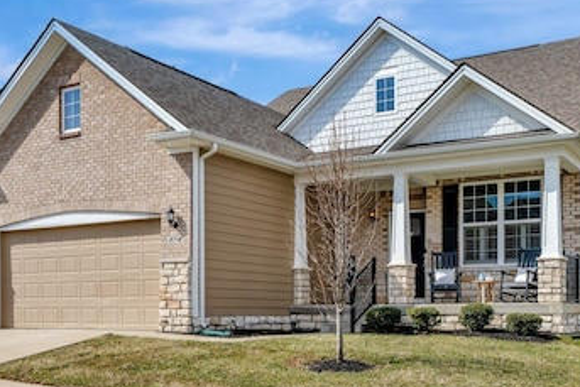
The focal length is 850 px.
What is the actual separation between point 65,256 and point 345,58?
763cm

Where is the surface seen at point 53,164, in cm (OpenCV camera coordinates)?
(-494, -60, 1801)

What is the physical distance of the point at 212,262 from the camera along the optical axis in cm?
1624

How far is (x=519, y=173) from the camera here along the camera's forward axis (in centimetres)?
1791

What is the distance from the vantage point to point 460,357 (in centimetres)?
1194

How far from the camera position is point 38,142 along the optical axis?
18331 mm

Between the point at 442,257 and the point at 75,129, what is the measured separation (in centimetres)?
825

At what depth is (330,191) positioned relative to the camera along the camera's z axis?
528 inches

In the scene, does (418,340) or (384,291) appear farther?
(384,291)

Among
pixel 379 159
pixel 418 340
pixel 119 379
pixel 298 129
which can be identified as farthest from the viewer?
pixel 298 129

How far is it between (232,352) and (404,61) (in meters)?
9.53

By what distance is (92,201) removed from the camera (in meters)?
17.3

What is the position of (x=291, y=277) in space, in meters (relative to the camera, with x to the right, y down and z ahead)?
(0.04, 1.84, 18.65)

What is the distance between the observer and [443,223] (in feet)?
61.4

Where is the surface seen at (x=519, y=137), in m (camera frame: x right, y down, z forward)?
(4.33, -1.05, 15.89)

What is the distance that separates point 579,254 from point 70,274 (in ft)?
33.6

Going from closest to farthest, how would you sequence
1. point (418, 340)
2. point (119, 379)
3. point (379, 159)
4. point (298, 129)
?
1. point (119, 379)
2. point (418, 340)
3. point (379, 159)
4. point (298, 129)

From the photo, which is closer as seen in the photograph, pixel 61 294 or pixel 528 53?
pixel 61 294

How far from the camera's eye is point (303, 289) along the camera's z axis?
1844 cm

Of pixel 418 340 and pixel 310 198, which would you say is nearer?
pixel 418 340

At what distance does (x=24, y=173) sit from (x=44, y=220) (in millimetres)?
1242

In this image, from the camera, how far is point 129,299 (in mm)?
16675

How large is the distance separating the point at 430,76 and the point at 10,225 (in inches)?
384
